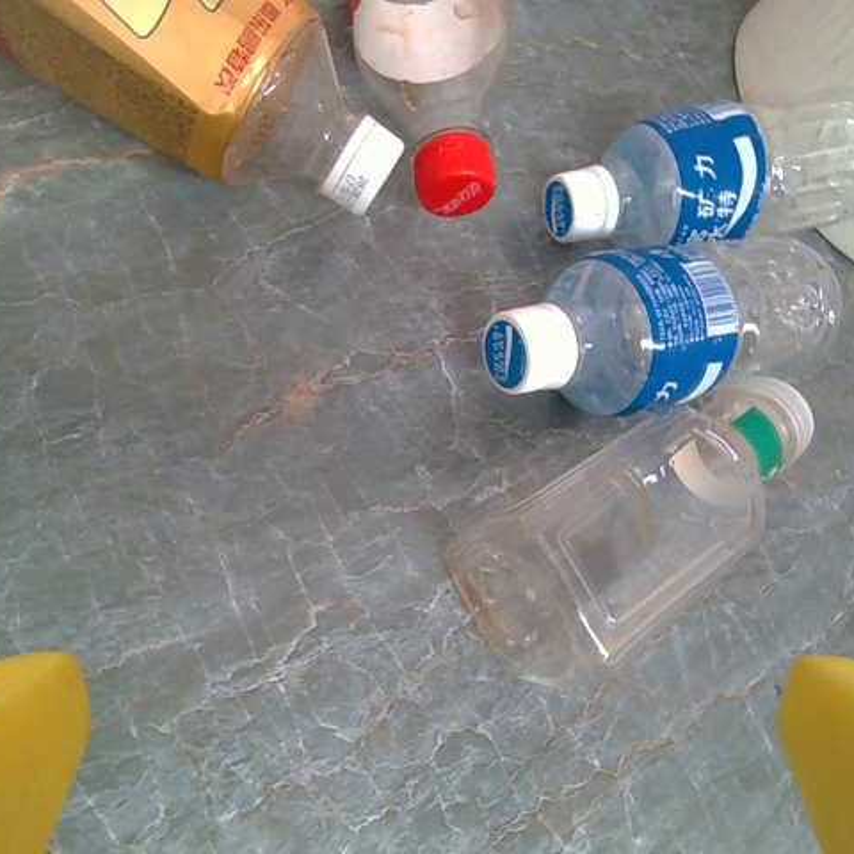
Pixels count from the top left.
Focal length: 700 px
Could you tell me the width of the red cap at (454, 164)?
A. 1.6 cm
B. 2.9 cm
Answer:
B. 2.9 cm
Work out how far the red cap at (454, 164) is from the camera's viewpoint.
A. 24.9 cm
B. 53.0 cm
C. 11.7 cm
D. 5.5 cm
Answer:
A. 24.9 cm
